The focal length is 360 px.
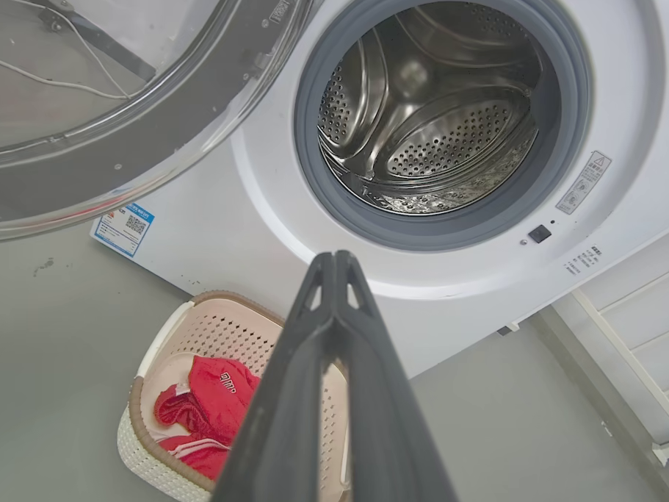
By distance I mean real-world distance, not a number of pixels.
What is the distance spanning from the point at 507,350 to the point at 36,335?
1341mm

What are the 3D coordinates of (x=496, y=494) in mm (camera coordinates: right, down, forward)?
(375, 568, 833)

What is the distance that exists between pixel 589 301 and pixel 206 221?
199.8cm

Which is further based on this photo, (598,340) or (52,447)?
(598,340)

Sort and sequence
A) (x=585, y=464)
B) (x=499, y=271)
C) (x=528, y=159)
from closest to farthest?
1. (x=528, y=159)
2. (x=499, y=271)
3. (x=585, y=464)

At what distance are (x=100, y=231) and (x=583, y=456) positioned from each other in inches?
60.79

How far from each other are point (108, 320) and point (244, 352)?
209mm

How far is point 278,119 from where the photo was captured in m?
0.45

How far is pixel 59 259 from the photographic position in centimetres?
56.0

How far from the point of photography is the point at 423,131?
79.6 centimetres

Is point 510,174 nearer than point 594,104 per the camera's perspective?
No

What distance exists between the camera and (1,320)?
0.47 m

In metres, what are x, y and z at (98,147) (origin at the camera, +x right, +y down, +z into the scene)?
(-0.170, -0.074, 0.256)

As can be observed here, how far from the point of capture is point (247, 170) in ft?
1.59

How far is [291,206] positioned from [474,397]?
32.37 inches

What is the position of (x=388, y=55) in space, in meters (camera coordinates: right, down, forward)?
(0.107, -0.394, 0.714)

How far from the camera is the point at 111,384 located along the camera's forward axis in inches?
19.75

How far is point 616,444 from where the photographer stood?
55.43 inches

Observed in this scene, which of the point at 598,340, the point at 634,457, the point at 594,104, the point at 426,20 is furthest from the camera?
the point at 598,340

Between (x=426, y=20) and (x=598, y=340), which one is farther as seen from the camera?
(x=598, y=340)

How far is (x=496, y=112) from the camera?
74.8 cm

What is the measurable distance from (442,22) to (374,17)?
363 millimetres

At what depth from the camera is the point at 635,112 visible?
0.38 metres
